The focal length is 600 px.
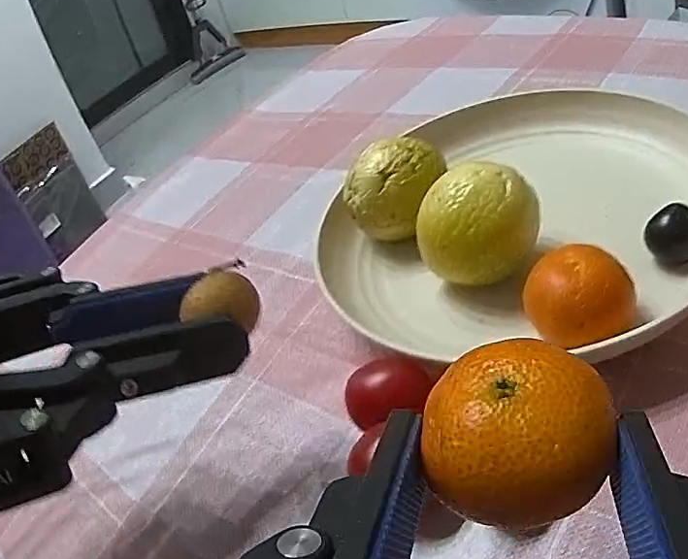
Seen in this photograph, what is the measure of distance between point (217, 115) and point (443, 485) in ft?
6.71

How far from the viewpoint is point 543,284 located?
0.653 feet

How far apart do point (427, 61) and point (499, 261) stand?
0.31m

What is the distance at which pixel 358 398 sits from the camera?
20.4 cm

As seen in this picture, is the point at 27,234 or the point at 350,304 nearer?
the point at 350,304

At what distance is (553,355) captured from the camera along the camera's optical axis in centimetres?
11.0

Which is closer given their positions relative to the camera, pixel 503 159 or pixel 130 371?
pixel 130 371

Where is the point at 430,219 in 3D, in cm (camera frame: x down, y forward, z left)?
(-2.3, 23.3, -3.4)

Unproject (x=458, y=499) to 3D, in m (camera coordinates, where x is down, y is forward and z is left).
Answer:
(0.041, 0.105, -0.020)

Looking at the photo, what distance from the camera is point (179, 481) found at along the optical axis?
0.24 m

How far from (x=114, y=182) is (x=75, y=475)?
1.58 m

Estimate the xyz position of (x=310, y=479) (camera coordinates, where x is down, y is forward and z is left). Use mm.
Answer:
(74, 214, 15)

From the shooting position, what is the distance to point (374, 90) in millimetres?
464

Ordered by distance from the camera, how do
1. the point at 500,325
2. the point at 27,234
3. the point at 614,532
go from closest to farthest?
1. the point at 614,532
2. the point at 500,325
3. the point at 27,234

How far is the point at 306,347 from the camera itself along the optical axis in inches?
10.54

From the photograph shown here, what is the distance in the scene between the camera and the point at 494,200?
8.69 inches

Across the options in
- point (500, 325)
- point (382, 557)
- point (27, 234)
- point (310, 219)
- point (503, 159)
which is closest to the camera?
point (382, 557)

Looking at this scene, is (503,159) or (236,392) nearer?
(236,392)

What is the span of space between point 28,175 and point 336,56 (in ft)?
4.08

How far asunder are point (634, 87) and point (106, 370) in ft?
1.14

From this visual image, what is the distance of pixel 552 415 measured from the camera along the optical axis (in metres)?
0.10

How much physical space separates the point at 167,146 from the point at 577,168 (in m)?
1.88

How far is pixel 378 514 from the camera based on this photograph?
0.293ft
